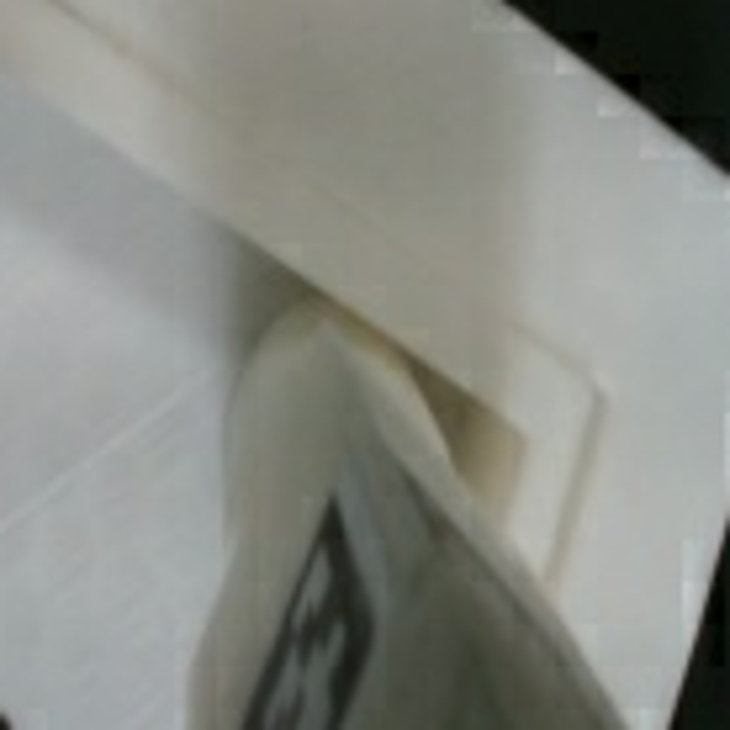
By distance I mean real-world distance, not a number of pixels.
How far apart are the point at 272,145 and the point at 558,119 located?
3.6 cm

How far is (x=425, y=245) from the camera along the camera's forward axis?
0.353 ft

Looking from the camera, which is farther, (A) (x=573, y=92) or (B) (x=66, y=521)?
(B) (x=66, y=521)

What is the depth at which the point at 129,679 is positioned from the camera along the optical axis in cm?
13.7

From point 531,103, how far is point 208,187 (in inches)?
1.62

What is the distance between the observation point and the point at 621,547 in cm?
11.8

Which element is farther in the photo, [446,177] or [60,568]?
[60,568]

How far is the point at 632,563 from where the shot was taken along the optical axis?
0.118 metres

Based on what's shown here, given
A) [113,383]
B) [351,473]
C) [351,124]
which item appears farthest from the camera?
[113,383]

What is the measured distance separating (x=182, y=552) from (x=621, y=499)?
68 mm

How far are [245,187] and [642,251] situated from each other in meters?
0.052

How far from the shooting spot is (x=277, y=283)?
0.131 metres

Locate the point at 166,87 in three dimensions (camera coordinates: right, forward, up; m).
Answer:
(-0.024, 0.100, 0.019)

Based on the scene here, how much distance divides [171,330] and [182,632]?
2.9cm

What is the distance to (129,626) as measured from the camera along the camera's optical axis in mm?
136

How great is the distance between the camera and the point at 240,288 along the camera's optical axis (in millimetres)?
130

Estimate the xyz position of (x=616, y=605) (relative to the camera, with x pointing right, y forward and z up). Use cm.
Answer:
(3.5, 11.9, -1.9)

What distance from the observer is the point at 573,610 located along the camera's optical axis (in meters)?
0.118

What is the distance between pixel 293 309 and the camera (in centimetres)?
13.0

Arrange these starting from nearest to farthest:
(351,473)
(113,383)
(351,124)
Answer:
(351,473) → (351,124) → (113,383)

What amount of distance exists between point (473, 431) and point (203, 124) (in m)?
0.042

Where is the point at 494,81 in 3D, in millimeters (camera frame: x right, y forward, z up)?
(16, 106, 20)
